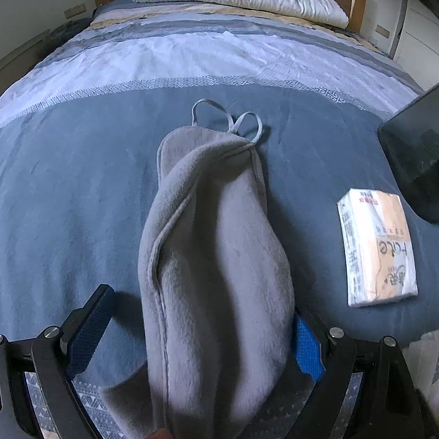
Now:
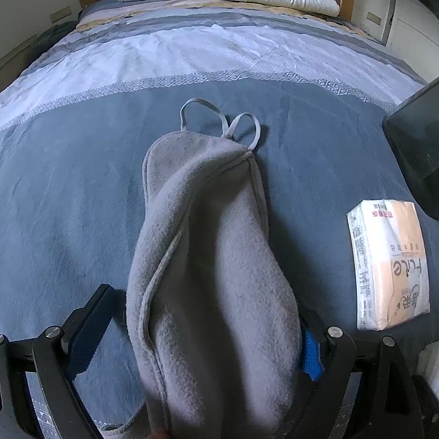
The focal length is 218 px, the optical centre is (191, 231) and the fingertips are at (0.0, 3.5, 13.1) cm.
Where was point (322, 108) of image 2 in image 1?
[320, 113]
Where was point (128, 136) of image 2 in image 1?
[144, 128]
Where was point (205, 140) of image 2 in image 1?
[213, 134]
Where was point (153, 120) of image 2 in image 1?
[167, 115]
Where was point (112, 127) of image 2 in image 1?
[129, 120]
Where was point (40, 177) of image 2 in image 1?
[58, 160]
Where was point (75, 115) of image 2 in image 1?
[93, 107]
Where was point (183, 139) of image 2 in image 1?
[193, 132]
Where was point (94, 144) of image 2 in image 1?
[112, 132]
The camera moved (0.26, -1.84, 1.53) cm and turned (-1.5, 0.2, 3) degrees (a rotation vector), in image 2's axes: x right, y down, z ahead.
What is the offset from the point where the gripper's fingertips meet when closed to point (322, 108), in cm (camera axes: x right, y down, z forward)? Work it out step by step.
In image 1: (320, 113)
Lens distortion: too large to triangulate
Depth ≈ 15.9 cm
Right of the camera ≈ 12.8 cm
Down from the camera ≈ -11.9 cm
From the fingertips = (right, down, depth) − fingertips = (12.8, -11.9, 15.9) − (0.0, 3.5, 13.1) = (12.8, -15.4, 2.8) cm
Is that point where the fingertips would close? no
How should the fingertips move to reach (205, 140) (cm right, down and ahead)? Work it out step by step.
In image 1: (213, 134)
Lens distortion: too large to triangulate
Depth ≈ 13.7 cm
Right of the camera ≈ 1.0 cm
Down from the camera ≈ -6.1 cm
From the fingertips = (right, down, depth) − fingertips = (1.0, -6.1, 13.7) − (0.0, 3.5, 13.1) = (1.0, -9.6, 0.6) cm
Is that point where the fingertips would close? no
